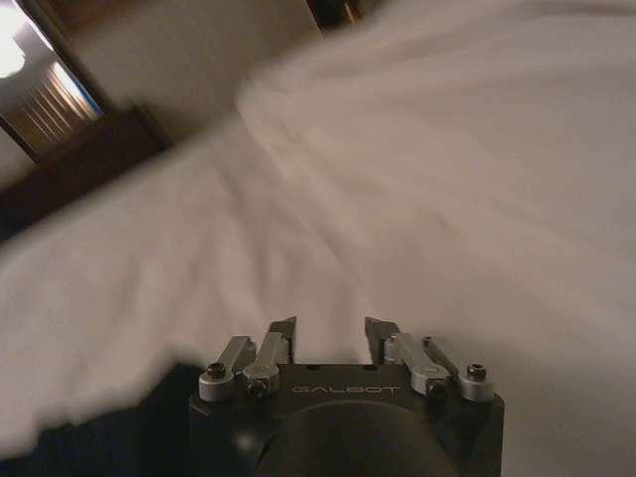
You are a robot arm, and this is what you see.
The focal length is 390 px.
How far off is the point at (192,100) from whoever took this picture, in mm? 3079 millimetres
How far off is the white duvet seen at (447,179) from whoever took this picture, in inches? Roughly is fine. 11 inches
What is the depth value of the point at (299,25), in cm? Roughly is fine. 310 centimetres
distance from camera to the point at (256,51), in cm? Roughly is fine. 308 centimetres
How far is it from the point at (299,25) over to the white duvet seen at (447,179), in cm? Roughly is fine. 329 centimetres
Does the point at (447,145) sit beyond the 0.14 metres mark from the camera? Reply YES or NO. YES
